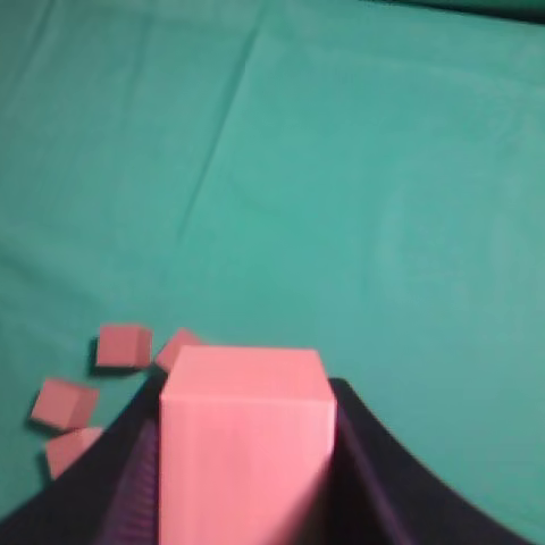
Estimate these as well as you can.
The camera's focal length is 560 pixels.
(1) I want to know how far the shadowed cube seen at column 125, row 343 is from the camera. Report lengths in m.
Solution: 0.412 m from the camera.
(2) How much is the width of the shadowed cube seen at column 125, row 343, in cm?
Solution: I'd say 4.0 cm.
